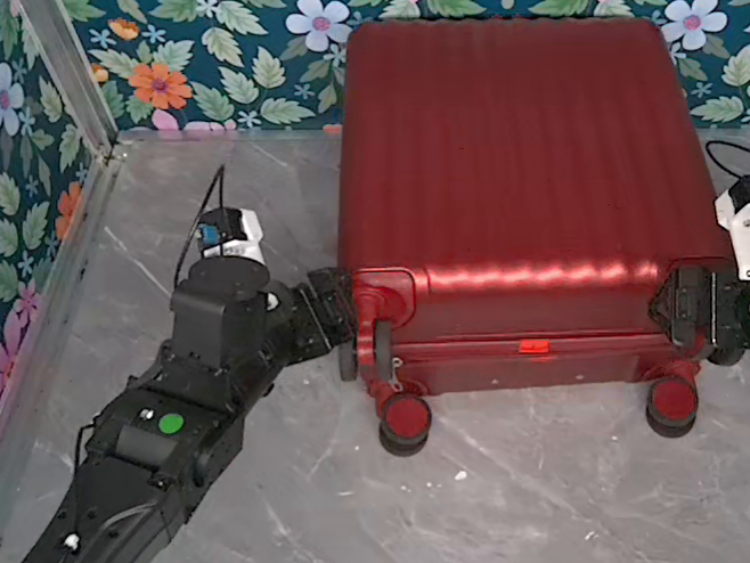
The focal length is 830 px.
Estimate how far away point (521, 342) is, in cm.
84.9
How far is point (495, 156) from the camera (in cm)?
117.3
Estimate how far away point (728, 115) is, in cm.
124.3
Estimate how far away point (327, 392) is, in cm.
97.3
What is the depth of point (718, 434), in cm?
94.0
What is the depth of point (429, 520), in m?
0.88
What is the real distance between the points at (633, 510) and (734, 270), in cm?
33.4
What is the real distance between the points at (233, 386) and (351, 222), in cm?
27.2
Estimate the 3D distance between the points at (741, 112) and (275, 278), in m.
0.71
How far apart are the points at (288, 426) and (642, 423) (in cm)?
39.8
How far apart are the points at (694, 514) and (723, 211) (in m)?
0.35
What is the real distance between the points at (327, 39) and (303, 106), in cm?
12.9
